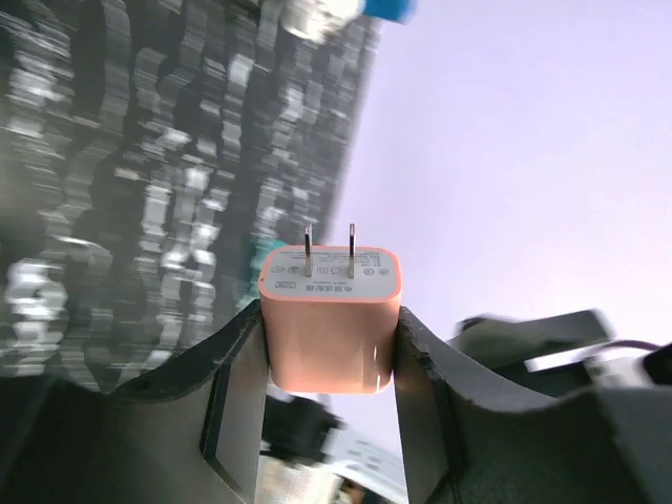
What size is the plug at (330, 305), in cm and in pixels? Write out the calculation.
Actual size ≈ 4.7 cm
Opposite edges: (330, 246), (330, 393)
Size in the image = 393 - 246 = 147 px
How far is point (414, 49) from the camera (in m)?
0.73
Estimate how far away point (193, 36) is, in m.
0.31
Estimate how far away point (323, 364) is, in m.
0.12
